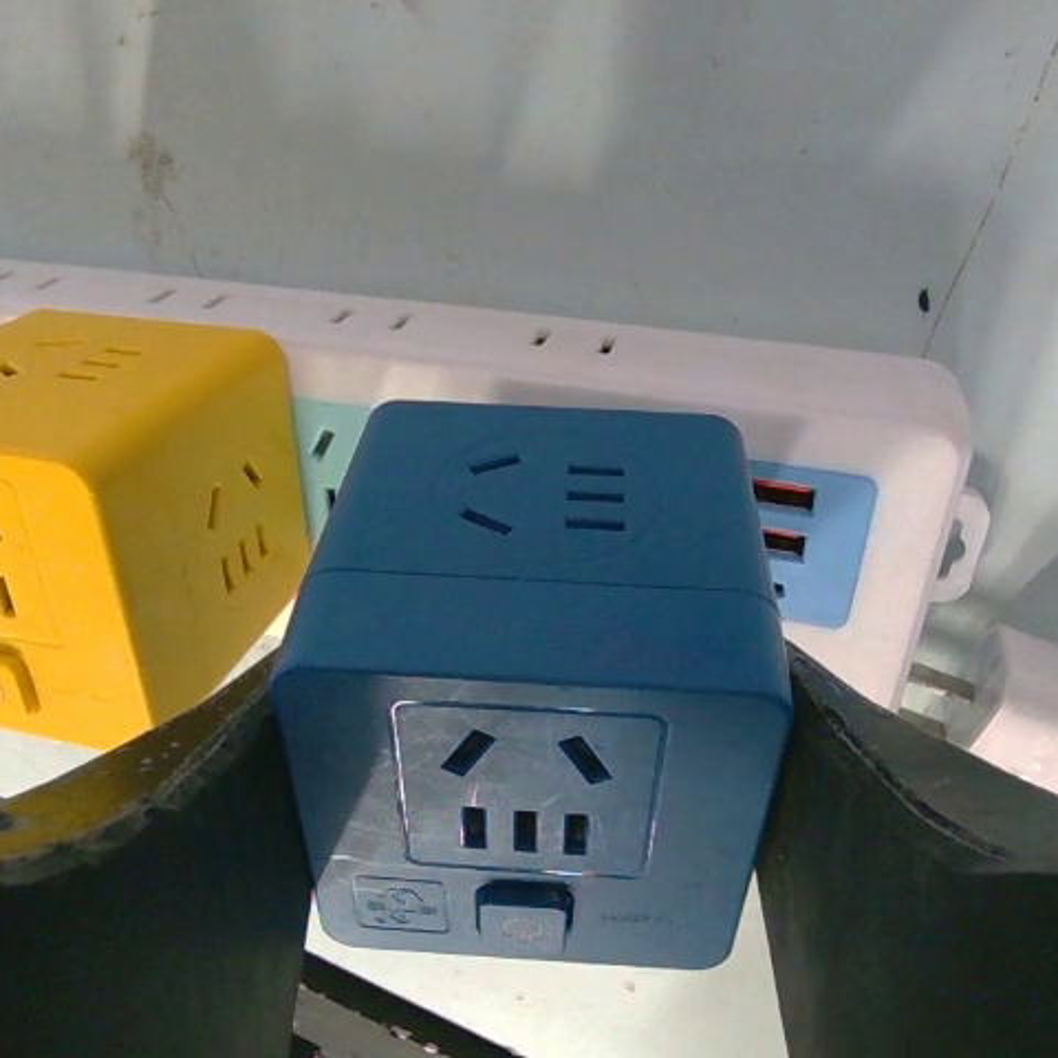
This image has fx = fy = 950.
To set a block down between the power strip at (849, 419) and the yellow adapter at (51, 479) in the image, which side of the yellow adapter should it go on, right or left?
A: left B: right
=> B
If the camera photo were rotated 360 degrees, which side of the yellow adapter would the blue cube plug appear on: right or left?
A: left B: right
=> B
Does the power strip lie within pixel columns 0 to width / 2?
A: yes B: no
=> B
After mirroring the image top-to-bottom, which would appear higher, the yellow adapter or the blue cube plug?
A: the blue cube plug B: the yellow adapter
=> A
